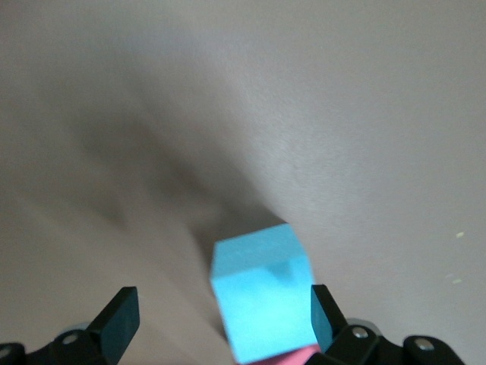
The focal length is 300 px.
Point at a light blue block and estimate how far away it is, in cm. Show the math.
Pixel: (262, 279)
Edge pixels: (219, 306), (313, 279)
Apparent size = √((313 − 219)² + (306 − 279)²) = 98 px
True size ≈ 5.8 cm
Depth = focal length × true size ÷ apparent size = 300 × 5.8 ÷ 98 = 17.8 cm
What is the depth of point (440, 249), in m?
0.235
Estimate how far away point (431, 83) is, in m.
0.210
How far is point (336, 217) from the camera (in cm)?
22.6
